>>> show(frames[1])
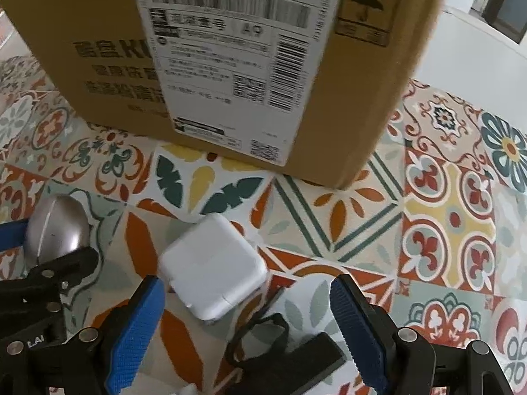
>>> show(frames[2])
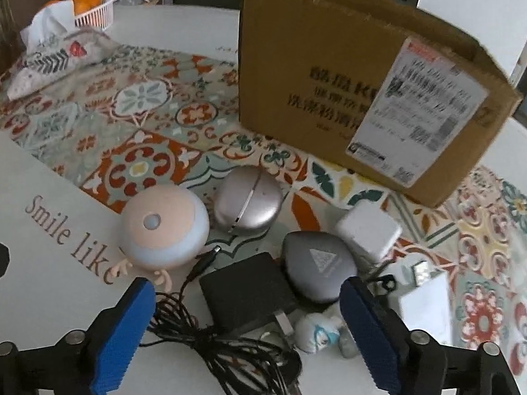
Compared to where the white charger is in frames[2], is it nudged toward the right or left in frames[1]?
Left
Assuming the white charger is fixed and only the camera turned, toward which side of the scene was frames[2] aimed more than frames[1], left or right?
Left
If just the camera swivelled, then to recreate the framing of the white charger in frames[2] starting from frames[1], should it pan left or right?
Left
